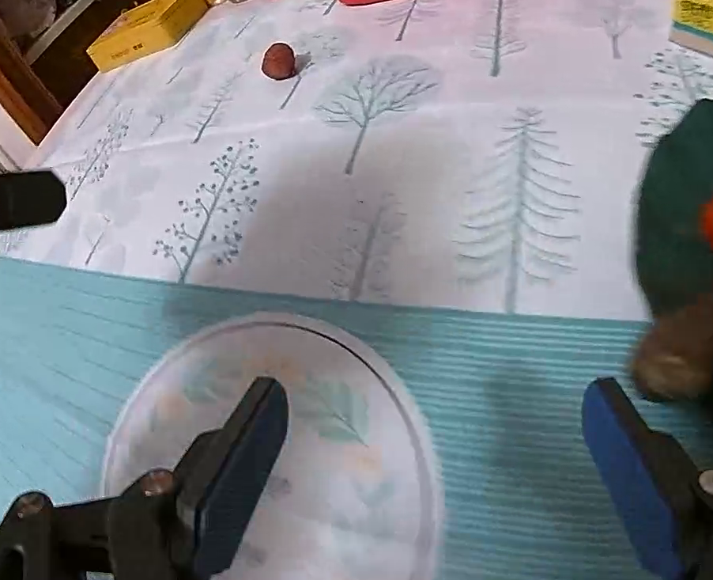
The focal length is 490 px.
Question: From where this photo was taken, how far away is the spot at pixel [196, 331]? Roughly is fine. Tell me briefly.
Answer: About 28 centimeters from the camera.

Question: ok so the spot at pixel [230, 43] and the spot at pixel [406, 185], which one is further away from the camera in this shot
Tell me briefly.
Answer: I think the spot at pixel [230, 43].

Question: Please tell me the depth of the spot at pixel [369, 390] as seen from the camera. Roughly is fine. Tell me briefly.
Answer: That's 22 centimeters.

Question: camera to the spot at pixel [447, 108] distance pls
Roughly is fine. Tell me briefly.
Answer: Depth: 30 centimeters.

